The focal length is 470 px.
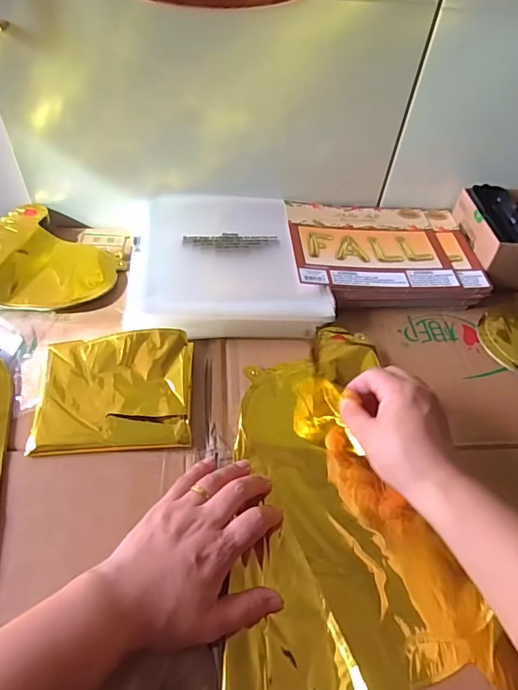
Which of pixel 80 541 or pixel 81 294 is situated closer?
pixel 80 541

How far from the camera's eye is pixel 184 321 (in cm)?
48.7

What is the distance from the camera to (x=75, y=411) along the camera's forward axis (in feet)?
1.410

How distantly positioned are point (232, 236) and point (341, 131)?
0.624ft

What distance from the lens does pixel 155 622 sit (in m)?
0.301

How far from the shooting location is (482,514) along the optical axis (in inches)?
12.09

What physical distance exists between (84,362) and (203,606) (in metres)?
0.258

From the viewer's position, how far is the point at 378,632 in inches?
13.34

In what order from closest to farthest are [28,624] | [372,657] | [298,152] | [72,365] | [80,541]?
[28,624] < [372,657] < [80,541] < [72,365] < [298,152]

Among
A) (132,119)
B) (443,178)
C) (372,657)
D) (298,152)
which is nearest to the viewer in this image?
(372,657)

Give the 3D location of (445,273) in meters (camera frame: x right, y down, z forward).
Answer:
(0.225, -0.086, 0.561)

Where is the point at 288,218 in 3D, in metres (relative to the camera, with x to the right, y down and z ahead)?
(0.039, -0.165, 0.607)

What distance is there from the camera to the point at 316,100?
0.556 m

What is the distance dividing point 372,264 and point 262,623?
400mm

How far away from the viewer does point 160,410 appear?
43.2 centimetres

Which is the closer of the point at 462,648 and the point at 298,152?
the point at 462,648

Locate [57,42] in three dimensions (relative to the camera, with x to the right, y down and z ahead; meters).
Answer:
(-0.205, -0.307, 0.474)

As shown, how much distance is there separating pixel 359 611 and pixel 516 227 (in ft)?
1.632

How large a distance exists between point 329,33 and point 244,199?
0.213 metres

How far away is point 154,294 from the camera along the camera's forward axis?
49.9cm

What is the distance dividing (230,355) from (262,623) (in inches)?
9.91

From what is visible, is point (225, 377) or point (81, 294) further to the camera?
point (81, 294)

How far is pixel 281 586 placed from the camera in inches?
14.00
